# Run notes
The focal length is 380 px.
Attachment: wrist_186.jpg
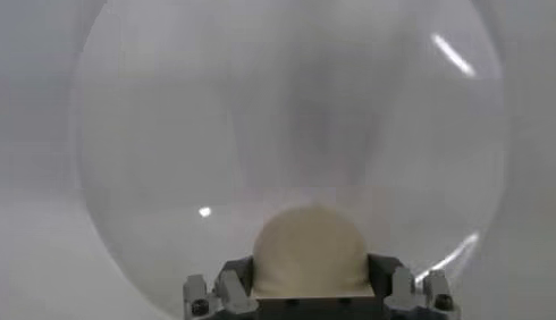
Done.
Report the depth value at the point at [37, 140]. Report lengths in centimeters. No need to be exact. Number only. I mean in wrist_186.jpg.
21
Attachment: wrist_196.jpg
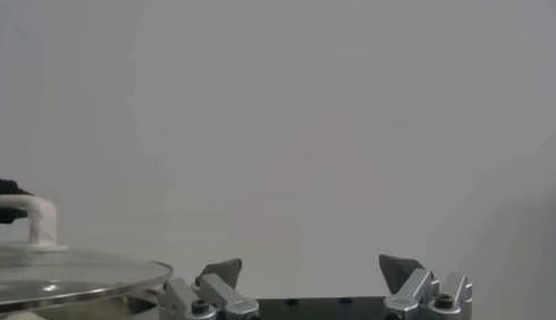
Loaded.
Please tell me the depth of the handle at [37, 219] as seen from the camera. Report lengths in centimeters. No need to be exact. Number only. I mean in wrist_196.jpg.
31
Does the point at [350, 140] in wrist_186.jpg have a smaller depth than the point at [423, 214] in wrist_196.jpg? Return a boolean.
True
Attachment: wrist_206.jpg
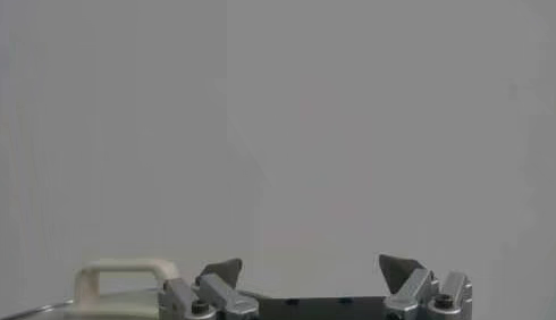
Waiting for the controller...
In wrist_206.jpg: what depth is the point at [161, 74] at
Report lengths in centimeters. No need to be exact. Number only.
49
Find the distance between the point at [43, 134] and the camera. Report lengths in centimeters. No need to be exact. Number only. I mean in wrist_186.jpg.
21
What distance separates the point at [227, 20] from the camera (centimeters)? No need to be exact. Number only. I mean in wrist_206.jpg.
49
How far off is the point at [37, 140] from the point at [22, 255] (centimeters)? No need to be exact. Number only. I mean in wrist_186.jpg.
7
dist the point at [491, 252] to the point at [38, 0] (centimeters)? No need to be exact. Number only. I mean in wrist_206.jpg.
69
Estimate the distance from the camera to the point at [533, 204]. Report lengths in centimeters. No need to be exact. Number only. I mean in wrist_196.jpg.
60
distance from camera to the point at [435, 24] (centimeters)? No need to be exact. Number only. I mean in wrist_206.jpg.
48
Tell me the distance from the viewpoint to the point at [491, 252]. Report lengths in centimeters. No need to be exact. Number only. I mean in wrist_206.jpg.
52
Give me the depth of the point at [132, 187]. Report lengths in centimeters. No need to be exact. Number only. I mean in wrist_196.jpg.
60
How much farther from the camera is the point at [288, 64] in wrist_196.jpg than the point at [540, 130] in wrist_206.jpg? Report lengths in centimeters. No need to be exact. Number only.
13
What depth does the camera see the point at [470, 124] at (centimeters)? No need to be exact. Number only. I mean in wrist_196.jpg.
60
